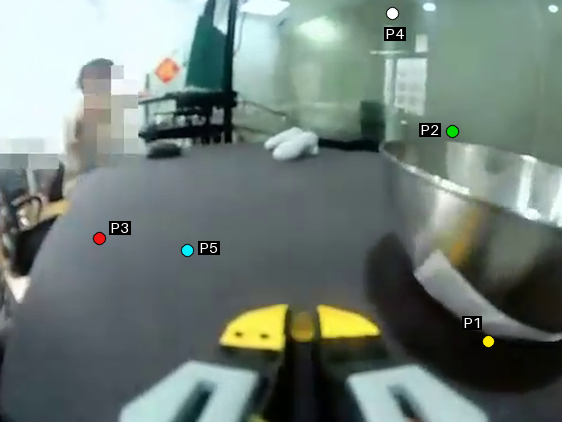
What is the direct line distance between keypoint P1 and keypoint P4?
~74.1 cm.
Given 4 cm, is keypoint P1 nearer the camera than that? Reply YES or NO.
NO.
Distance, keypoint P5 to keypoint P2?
~57.3 cm.
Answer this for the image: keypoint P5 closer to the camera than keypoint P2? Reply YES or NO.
YES.
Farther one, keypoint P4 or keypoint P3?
Keypoint P4.
